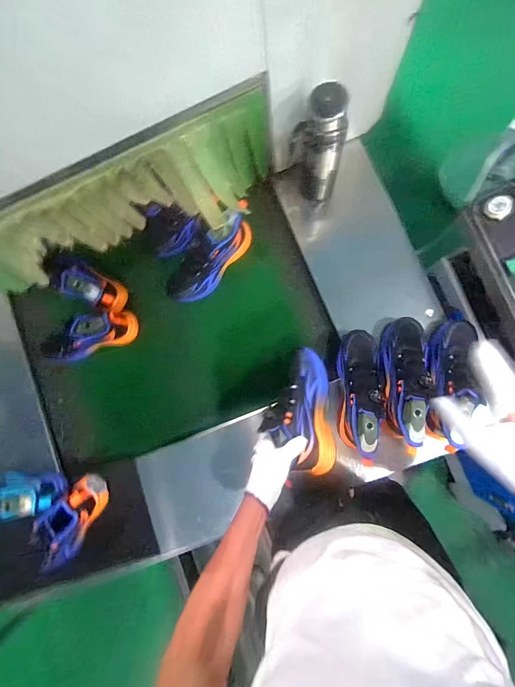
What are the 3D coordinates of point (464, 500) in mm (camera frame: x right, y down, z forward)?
(792, 601, 1119)

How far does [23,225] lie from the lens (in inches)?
23.92

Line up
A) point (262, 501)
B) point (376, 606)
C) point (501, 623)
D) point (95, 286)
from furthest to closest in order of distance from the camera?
point (501, 623)
point (95, 286)
point (262, 501)
point (376, 606)

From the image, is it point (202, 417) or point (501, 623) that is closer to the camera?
point (202, 417)

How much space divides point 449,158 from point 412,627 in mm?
1608

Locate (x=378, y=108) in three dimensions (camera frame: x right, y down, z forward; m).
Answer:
(0.247, -0.477, 0.594)

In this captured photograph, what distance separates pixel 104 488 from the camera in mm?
695

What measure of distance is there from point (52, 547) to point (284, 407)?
56.8 cm

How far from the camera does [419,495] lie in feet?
3.981

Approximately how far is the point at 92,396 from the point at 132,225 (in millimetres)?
474

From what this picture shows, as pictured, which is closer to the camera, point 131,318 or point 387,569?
point 387,569

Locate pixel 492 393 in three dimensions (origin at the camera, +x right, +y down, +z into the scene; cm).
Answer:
(31.1, 6.6, 38.6)

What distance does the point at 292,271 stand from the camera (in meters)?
0.737

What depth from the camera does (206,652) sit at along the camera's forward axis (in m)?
0.348

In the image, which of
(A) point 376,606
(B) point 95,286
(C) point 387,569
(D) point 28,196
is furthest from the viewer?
(B) point 95,286

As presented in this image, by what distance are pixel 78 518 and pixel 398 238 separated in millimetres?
970

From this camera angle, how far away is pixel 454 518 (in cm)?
114.0

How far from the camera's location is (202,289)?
736 millimetres

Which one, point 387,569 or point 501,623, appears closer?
point 387,569

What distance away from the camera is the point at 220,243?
0.674 m

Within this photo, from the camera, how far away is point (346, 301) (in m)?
0.716

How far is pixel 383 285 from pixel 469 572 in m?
1.141

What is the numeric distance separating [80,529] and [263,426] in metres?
0.511
